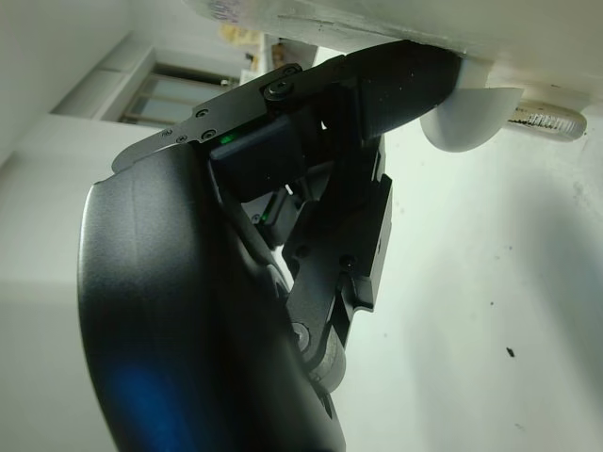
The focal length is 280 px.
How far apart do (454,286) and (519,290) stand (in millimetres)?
34

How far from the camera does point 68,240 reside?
6.856 feet

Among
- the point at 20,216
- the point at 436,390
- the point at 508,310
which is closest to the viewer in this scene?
the point at 508,310

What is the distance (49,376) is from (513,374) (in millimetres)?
2247

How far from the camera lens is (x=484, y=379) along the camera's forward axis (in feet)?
0.439

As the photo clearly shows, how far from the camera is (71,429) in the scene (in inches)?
56.84

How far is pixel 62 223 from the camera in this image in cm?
215.1

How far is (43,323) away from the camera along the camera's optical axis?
1730 millimetres

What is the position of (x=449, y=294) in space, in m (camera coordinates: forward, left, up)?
(0.154, -0.086, -0.042)

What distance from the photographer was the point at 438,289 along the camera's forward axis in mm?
162

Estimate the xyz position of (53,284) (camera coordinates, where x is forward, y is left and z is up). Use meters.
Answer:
(1.883, 1.638, -0.450)

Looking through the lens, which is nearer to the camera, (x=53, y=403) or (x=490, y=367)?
(x=490, y=367)

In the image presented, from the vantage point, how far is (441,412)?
0.522 ft

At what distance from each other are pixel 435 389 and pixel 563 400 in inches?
2.84

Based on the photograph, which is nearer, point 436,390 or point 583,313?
point 583,313

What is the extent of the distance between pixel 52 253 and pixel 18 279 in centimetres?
24.5

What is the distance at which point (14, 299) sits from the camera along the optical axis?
5.799 feet

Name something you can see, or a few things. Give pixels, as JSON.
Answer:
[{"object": "white lever knob", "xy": [470, 118]}]
